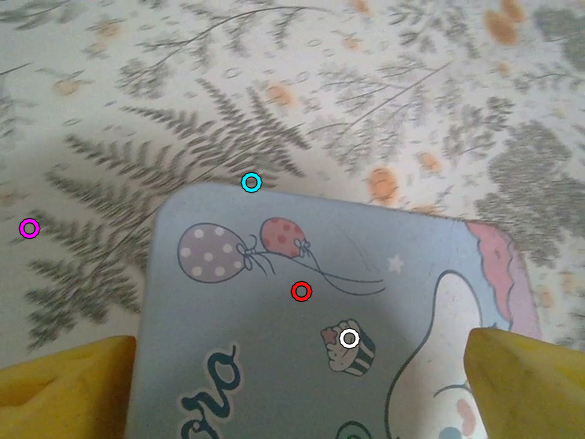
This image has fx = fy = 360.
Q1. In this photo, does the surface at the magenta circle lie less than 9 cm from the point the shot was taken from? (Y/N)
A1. N

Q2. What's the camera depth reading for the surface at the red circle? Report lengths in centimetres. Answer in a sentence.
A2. It's 9.3 cm away.

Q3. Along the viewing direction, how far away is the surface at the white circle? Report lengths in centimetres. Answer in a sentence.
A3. It's roughly 9.3 cm from the lens.

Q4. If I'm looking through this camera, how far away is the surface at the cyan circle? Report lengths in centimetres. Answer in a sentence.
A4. I'd say 18.5 cm.

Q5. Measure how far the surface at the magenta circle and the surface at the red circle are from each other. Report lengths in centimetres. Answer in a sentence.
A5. It's about 12.2 cm.

